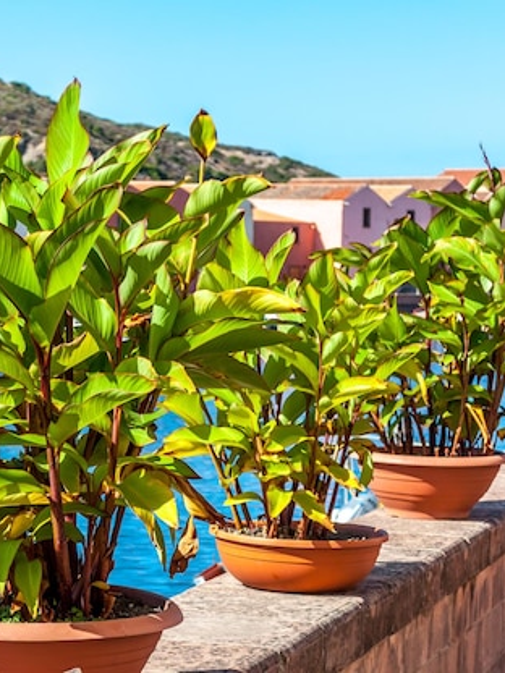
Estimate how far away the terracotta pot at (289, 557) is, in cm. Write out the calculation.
Edge pixels: (215, 545), (388, 539)
Actual size ≈ 35.5 cm
Size in pixels = √((388 - 215)² + (545 - 539)²) = 173 px
Focal length ≈ 1650 px
Distance = focal length × actual size / size in pixels = 1650 × 35.5 / 173 = 338.6 cm
